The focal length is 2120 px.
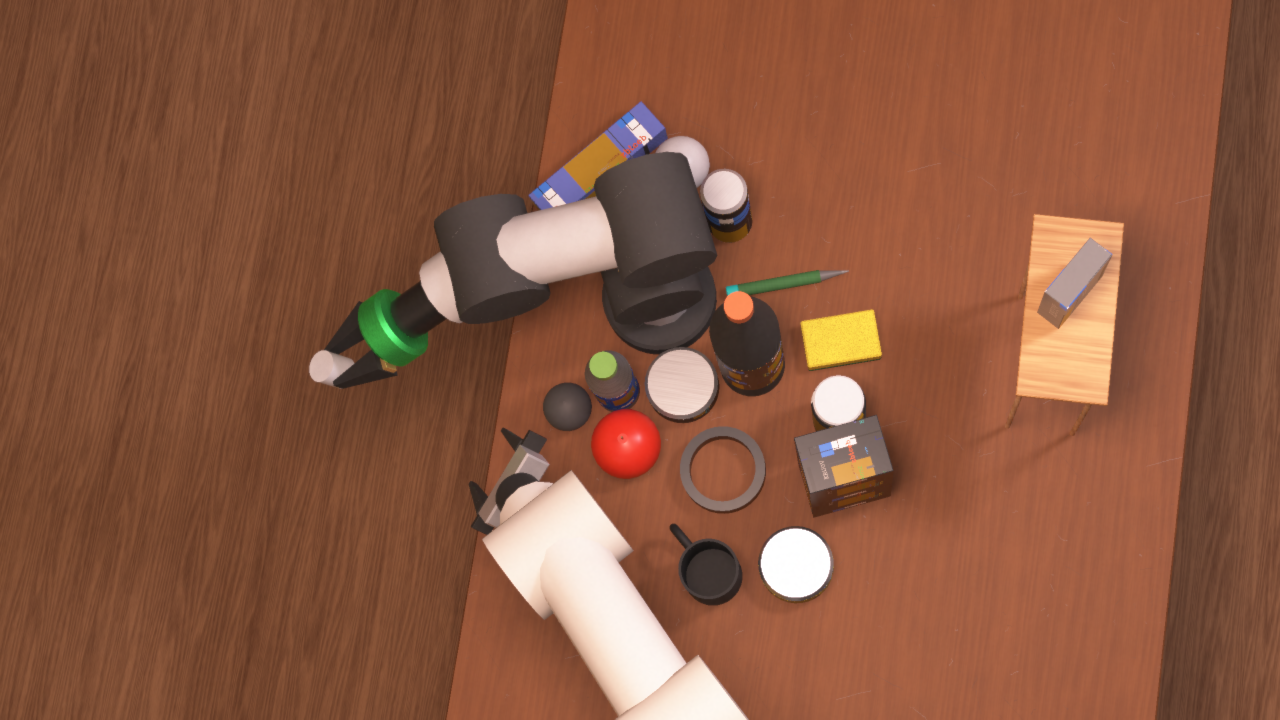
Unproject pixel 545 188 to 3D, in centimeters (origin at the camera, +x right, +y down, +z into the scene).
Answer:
(-11.2, -20.2, 250.5)

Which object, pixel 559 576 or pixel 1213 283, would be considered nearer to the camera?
pixel 559 576

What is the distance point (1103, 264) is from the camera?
6.830ft

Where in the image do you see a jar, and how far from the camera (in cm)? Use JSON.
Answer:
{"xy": [837, 402], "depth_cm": 233.7}

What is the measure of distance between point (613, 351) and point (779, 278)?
0.23 meters

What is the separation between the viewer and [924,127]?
251.7 cm

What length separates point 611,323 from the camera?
2.47 metres

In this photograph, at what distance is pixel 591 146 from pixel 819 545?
54.2 centimetres

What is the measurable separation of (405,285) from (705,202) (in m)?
0.96

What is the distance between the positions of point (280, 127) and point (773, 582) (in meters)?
1.31

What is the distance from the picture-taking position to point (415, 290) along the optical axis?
2.31 m

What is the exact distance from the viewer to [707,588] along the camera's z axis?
2427 mm

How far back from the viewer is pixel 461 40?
3311mm

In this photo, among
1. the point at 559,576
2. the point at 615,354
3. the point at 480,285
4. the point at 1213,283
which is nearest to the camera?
the point at 559,576

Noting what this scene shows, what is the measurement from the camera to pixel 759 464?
2.43 metres

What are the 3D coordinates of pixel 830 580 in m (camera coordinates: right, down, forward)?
(0.216, 0.250, 2.405)

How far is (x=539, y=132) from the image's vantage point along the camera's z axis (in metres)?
3.27

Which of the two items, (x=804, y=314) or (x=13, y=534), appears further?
(x=13, y=534)
